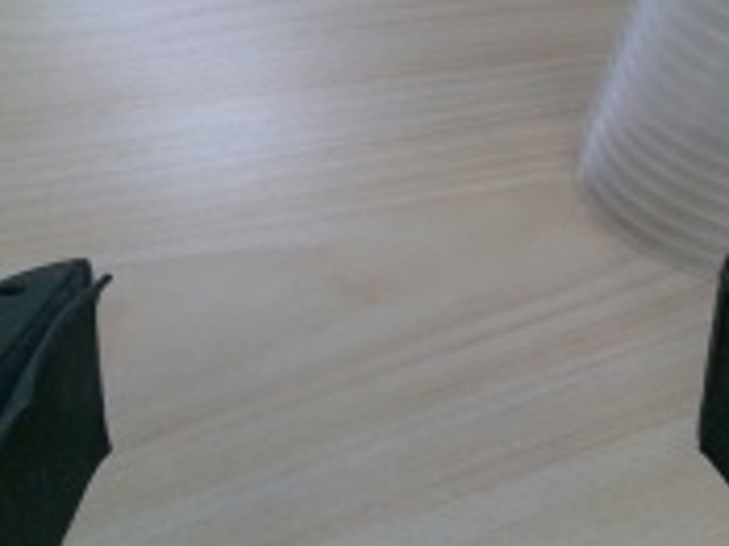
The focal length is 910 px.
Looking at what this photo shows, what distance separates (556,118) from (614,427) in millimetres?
110

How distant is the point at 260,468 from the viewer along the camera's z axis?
0.161 m

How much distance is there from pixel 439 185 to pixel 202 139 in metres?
0.062

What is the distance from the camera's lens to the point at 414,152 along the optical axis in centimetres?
23.9

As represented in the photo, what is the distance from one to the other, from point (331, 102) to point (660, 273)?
9.8 cm

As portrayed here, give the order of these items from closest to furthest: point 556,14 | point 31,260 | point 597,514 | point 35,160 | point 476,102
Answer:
point 597,514 < point 31,260 < point 35,160 < point 476,102 < point 556,14

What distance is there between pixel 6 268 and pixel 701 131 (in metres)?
0.152

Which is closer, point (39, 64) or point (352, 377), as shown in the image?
point (352, 377)

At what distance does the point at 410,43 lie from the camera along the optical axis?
0.922ft

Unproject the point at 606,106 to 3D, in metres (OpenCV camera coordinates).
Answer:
(0.058, -0.041, 0.222)

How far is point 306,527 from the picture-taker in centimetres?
15.4

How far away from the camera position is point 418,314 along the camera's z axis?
7.71 inches

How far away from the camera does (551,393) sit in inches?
7.29

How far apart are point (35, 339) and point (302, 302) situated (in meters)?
0.113

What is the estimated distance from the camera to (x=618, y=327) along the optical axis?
203 millimetres

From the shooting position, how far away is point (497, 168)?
239mm

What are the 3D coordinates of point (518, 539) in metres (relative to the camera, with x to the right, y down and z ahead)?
(0.027, 0.046, 0.159)

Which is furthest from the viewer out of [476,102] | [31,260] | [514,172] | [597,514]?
[476,102]

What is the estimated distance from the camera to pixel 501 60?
282mm

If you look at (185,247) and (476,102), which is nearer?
(185,247)

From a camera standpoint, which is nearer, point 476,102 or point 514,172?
point 514,172

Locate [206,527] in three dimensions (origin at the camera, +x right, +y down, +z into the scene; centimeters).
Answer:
(-2.7, 4.3, 15.1)

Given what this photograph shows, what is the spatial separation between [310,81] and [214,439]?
12.7 cm
